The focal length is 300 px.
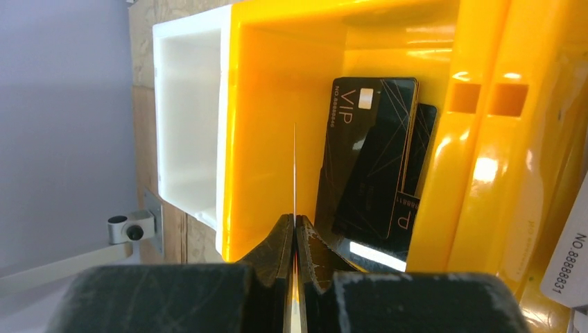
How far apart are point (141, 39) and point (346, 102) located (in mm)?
479

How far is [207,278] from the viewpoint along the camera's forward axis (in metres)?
0.033

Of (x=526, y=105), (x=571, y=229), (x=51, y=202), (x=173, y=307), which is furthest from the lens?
(x=51, y=202)

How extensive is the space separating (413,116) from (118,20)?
2.066 feet

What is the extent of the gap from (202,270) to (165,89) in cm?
23.7

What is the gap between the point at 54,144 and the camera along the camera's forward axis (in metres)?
0.529

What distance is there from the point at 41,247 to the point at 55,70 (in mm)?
322

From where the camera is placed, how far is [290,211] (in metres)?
0.186

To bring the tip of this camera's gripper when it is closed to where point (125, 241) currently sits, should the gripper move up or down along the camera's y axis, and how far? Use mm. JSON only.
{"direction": "down", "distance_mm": 88}

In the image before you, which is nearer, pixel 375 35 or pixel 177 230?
pixel 375 35

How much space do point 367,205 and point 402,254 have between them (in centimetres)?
3.2

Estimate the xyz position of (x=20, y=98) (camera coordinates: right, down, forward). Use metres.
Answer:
(-0.463, -0.120, 0.493)

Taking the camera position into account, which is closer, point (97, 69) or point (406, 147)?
point (406, 147)

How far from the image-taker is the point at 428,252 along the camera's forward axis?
9.2 centimetres

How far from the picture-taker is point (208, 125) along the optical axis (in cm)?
26.9

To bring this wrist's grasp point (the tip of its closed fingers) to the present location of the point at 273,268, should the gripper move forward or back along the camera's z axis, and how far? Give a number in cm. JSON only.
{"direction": "back", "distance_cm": 6.9}

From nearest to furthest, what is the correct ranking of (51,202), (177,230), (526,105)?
(526,105) → (177,230) → (51,202)

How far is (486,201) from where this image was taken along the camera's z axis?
8.0cm

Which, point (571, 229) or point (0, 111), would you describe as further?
point (0, 111)

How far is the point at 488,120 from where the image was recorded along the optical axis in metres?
0.078

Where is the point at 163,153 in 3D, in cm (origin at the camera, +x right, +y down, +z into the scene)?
(-11.3, -1.4, 24.9)

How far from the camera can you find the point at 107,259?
465 millimetres

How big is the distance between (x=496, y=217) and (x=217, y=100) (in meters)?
0.240

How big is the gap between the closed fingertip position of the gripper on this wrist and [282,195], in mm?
35

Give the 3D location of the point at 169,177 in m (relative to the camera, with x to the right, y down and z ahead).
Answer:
(-0.111, 0.005, 0.256)

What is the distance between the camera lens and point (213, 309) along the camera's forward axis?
3.0cm

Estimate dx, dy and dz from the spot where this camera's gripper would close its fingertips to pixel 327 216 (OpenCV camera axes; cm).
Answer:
(2.0, 0.3, 4.8)
